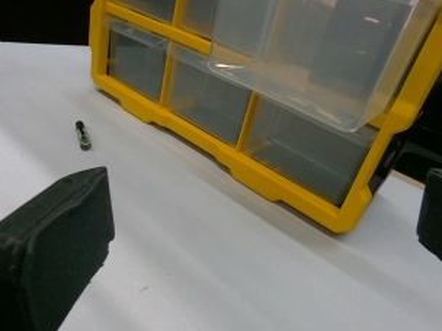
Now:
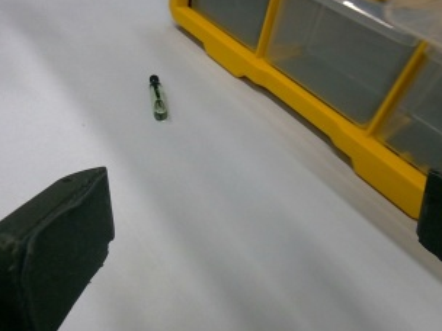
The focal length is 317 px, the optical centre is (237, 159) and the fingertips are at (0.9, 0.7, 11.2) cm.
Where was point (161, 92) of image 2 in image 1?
[85, 132]
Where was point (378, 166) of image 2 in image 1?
[247, 170]
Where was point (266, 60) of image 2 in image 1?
[167, 108]
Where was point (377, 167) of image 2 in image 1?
[246, 171]
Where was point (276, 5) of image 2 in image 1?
[170, 71]
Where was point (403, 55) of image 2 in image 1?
[247, 96]
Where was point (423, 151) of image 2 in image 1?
[278, 159]
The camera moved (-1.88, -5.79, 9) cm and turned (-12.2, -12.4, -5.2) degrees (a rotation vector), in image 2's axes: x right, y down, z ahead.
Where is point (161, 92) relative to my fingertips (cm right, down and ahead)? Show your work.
In image 1: (85, 132)
Lens distortion: small
With the camera's turn undone = (85, 132) rotated by (12.2, 12.4, 5.2) degrees = (164, 56)
Disparity in y = 56 − 92 = -36 px
Pixels from centre = 56 − 159 = -103 px
Depth = (focal length × move down − pixels from centre × move ahead) ÷ disparity = (317 × (-5.79) − (-103) × 9) ÷ (-36) = (-1835.43 − (-927)) ÷ (-36) = -908.43 ÷ (-36) = 25.2 cm
Right of the camera = (x − centre x) × depth ÷ focal length = (161 − 237) × 25.2 ÷ 317 = -6.0 cm
Down from the camera = (y − centre y) × depth ÷ focal length = (92 − 159) × 25.2 ÷ 317 = -5.3 cm
From the fingertips = (right, down, depth) − fingertips = (-6.0, -5.3, 25.2) − (0.9, 0.7, 11.2) = (-6.9, -6.0, 14.0) cm
Between the fingers? no
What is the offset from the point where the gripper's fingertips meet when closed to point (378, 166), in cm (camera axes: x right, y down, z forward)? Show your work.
In image 1: (247, 170)
Lens distortion: small
With the camera's turn undone = (247, 170) rotated by (12.2, 12.4, 5.2) degrees = (320, 105)
Disparity in y = 105 − 166 = -61 px
Pixels from centre = 105 − 159 = -54 px
Depth = (focal length × move down − pixels from centre × move ahead) ÷ disparity = (317 × (-5.79) − (-54) × 9) ÷ (-61) = (-1835.43 − (-486)) ÷ (-61) = -1349.43 ÷ (-61) = 22.1 cm
Right of the camera = (x − centre x) × depth ÷ focal length = (378 − 237) × 22.1 ÷ 317 = 9.8 cm
Down from the camera = (y − centre y) × depth ÷ focal length = (166 − 159) × 22.1 ÷ 317 = 0.5 cm
From the fingertips = (right, down, depth) − fingertips = (9.8, 0.5, 22.1) − (0.9, 0.7, 11.2) = (8.9, -0.2, 10.9) cm
Between the fingers? no
